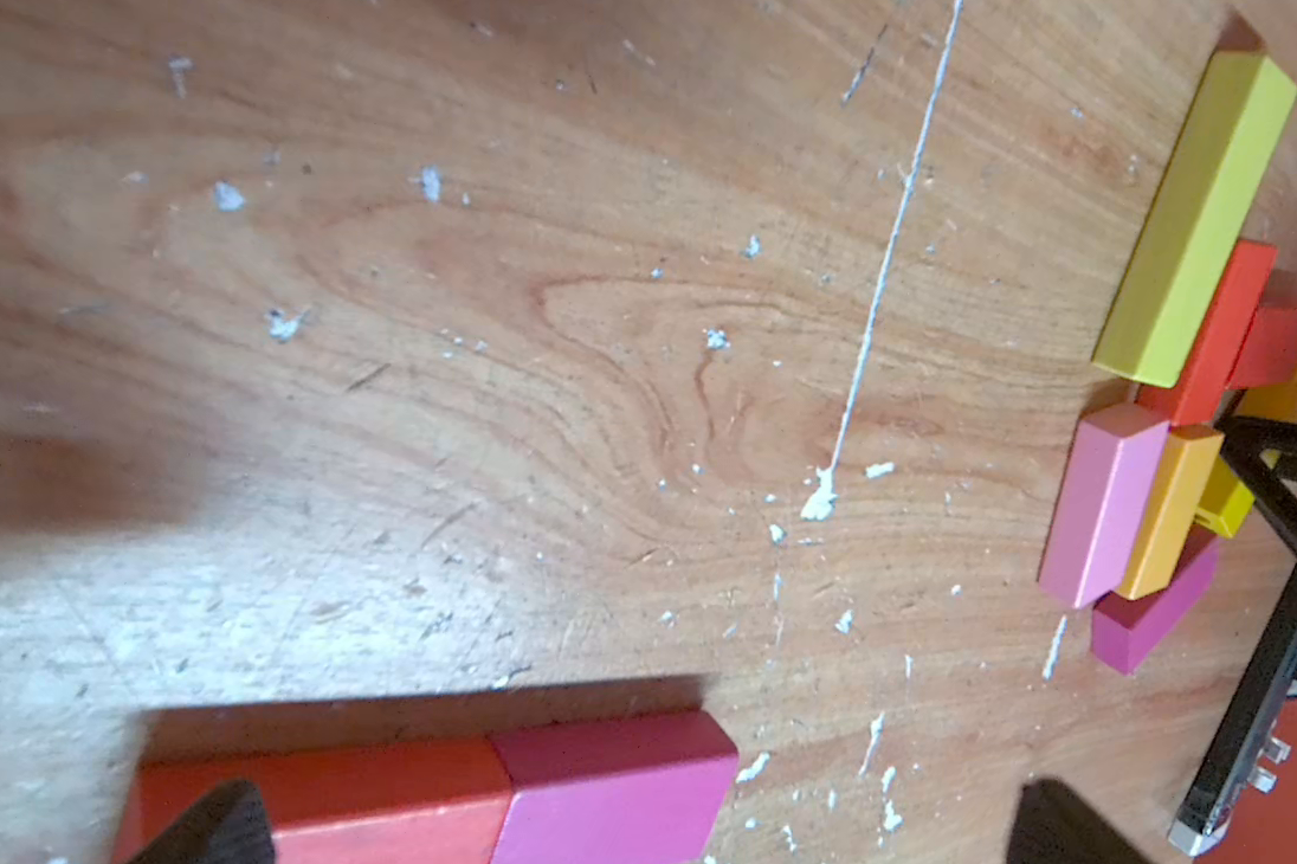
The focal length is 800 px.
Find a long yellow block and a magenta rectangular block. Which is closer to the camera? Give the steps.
Long yellow block: pixel (1241, 103), depth ≈ 21.9 cm
Magenta rectangular block: pixel (1123, 433), depth ≈ 24.4 cm
Compare the depths: 21.9 < 24.4
Closer: long yellow block
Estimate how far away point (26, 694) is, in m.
0.109
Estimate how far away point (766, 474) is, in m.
0.179
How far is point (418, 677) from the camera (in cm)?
14.5
